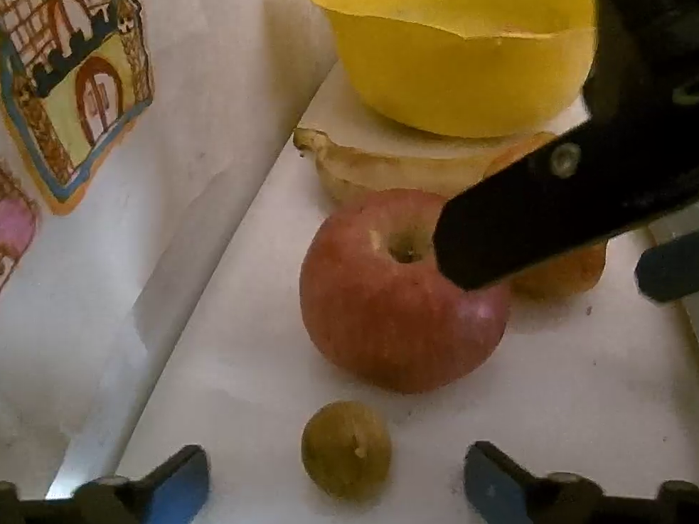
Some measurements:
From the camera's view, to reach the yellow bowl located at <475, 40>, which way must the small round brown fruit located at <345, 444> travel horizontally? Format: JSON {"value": "right"}
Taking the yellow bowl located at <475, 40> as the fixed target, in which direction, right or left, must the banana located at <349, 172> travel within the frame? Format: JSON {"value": "right"}
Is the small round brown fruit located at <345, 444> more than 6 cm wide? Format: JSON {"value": false}
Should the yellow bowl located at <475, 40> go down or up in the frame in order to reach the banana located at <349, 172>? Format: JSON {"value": "down"}
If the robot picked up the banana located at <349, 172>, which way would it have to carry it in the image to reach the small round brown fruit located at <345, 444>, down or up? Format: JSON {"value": "down"}
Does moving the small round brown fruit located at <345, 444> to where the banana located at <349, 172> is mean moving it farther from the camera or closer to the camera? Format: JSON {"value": "farther"}
